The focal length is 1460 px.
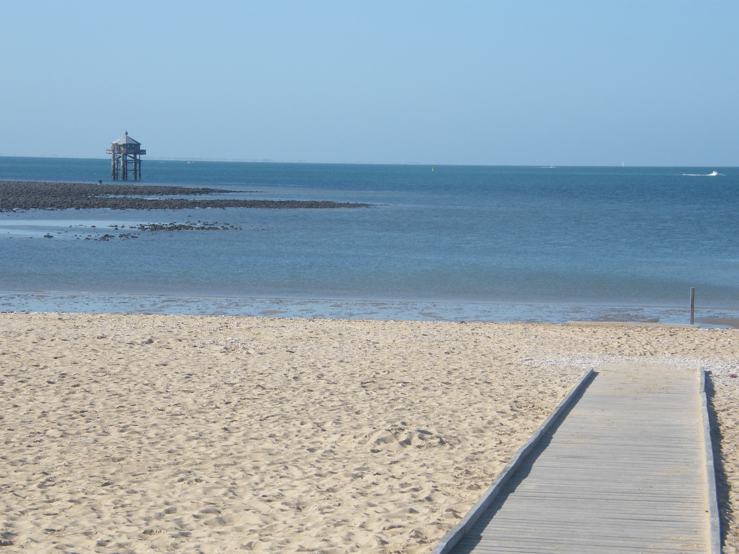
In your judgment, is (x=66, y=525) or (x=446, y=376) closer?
(x=66, y=525)

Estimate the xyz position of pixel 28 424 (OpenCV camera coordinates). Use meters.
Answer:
(-3.78, 1.64, 16.19)

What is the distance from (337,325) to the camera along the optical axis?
30437 mm

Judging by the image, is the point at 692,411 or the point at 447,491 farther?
the point at 692,411

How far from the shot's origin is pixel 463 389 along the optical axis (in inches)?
792

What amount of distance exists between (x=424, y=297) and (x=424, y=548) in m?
31.2

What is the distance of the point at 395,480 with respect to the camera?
13.5 meters

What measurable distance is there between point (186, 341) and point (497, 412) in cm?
956

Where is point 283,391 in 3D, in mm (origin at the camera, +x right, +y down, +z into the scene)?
(-1160, 1541, 19625)

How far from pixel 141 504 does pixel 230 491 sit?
2.99 feet

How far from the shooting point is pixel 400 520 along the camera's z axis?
37.8 ft

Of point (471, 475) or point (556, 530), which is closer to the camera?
point (556, 530)

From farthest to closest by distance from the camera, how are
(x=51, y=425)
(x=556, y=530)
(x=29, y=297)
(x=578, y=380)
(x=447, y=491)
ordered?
(x=29, y=297)
(x=578, y=380)
(x=51, y=425)
(x=447, y=491)
(x=556, y=530)

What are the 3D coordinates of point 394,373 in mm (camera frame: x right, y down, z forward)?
(371, 1456, 22031)

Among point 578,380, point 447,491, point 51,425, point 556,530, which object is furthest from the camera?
point 578,380

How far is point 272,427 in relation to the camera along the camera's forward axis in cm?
1659

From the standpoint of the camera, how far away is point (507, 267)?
2135 inches

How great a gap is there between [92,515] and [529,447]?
170 inches

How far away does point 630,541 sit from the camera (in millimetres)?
10148

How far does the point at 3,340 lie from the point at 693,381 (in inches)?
459

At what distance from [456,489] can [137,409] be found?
5.94m

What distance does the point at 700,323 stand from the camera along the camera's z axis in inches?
1346

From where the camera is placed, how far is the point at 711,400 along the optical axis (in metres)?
19.2
